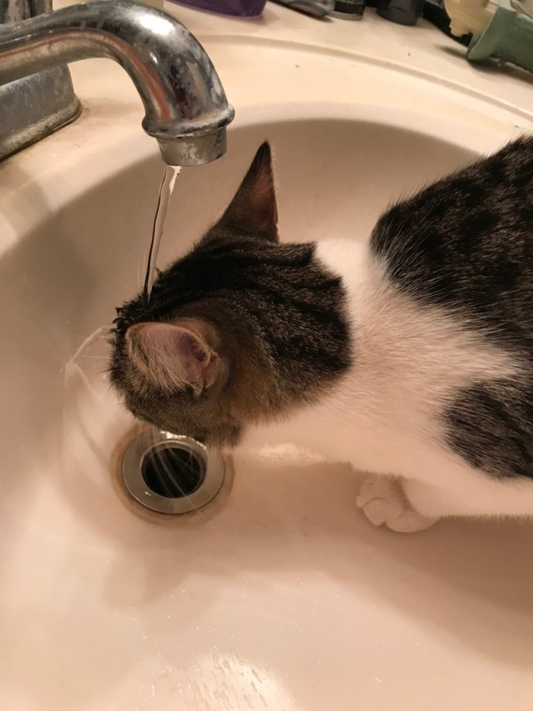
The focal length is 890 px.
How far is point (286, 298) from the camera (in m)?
0.432
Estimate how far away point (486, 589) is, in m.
0.464
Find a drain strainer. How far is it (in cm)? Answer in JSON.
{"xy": [171, 472], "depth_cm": 50.3}
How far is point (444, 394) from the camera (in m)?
0.419
